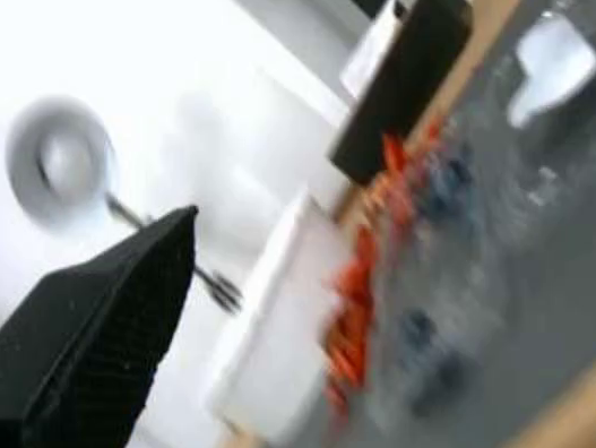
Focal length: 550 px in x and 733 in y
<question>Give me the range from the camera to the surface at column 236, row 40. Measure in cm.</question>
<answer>Around 97.7 cm.</answer>
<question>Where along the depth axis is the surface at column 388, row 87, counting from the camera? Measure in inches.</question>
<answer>Roughly 27.5 in from the viewpoint.</answer>
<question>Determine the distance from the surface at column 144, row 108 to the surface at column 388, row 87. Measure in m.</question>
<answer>It comes to 0.556 m.</answer>
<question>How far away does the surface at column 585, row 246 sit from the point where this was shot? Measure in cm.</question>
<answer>Somewhere near 24.4 cm.</answer>
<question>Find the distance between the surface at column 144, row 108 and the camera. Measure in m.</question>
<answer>The camera is 1.080 m from the surface at column 144, row 108.</answer>
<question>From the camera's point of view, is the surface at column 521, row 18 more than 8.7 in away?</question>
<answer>yes</answer>
